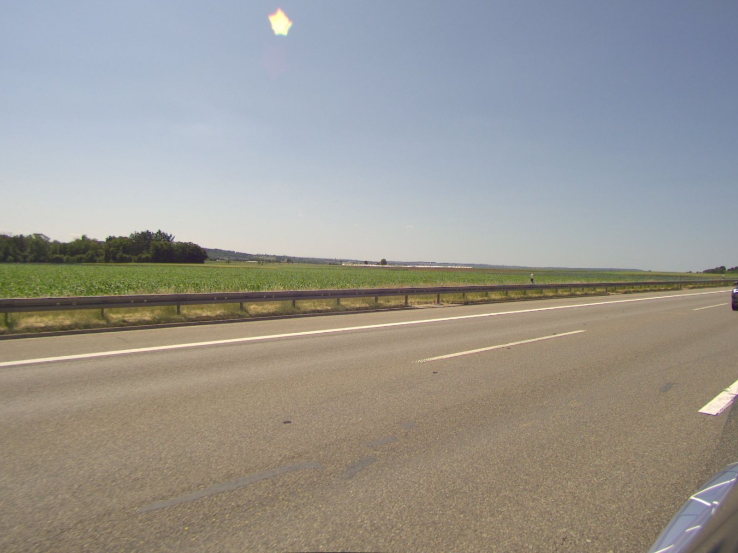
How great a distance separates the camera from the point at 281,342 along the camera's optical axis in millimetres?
9325

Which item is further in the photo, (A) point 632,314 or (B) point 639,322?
(A) point 632,314

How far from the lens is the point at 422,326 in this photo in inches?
479

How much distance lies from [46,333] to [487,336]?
32.8 feet

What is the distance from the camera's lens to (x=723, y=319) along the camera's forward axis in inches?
604

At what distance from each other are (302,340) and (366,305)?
7.65m

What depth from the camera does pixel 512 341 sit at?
32.5 feet

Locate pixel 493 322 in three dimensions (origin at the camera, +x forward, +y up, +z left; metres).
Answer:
(13.68, -1.28, -3.62)

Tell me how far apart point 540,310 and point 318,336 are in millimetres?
11043

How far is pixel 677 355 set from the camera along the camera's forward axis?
8.69 meters

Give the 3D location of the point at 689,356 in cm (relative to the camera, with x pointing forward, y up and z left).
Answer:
(860, -137, -568)

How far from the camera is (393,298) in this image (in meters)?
20.5

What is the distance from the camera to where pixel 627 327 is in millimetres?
12920

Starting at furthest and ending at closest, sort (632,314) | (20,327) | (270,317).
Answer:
(632,314) > (270,317) > (20,327)

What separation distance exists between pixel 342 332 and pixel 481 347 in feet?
11.2

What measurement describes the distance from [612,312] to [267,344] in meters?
14.1

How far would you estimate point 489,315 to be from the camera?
1582 centimetres

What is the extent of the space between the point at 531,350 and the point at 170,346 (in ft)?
22.6

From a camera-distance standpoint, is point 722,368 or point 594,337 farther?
point 594,337

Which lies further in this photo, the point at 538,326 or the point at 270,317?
the point at 270,317

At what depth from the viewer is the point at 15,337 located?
9.44m

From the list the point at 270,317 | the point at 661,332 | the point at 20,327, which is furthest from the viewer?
the point at 270,317

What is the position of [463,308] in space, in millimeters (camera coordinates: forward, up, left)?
(18484, -1223, -3711)
